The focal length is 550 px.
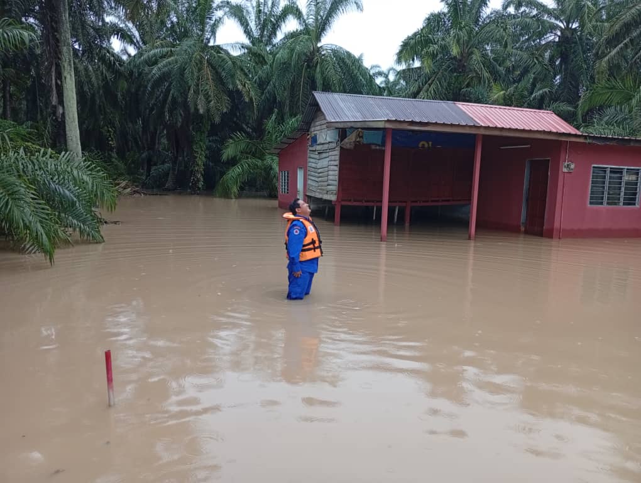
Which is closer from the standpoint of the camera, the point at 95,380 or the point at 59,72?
the point at 95,380

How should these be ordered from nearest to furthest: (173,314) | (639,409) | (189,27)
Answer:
(639,409) → (173,314) → (189,27)

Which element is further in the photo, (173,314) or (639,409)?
(173,314)

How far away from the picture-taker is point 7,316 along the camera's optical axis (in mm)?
6070

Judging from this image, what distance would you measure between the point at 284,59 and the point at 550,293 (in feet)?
73.1

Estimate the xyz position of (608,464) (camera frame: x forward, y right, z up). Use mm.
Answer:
(3369, 1772, -1370)

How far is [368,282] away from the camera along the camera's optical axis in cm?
833

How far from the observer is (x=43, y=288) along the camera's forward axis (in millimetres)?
7375

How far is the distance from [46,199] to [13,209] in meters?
2.27

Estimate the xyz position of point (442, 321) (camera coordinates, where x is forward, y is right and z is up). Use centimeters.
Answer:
(629, 140, -92)

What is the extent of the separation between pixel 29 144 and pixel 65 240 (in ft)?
6.48

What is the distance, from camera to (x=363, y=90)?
2956 cm

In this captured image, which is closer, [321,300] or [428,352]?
[428,352]

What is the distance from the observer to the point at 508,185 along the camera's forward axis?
51.9 ft

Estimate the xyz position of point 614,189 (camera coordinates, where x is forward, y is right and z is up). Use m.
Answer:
(14.70, 7.90, 1.39)

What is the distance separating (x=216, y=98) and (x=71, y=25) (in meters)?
8.65

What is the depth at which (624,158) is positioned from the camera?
47.8 feet

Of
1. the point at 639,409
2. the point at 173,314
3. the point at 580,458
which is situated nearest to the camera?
the point at 580,458

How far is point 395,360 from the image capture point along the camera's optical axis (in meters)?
5.04

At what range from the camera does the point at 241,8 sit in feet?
102

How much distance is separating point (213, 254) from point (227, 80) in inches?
722

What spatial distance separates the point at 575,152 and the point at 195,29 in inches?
829

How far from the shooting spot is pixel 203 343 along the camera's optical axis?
5.34m
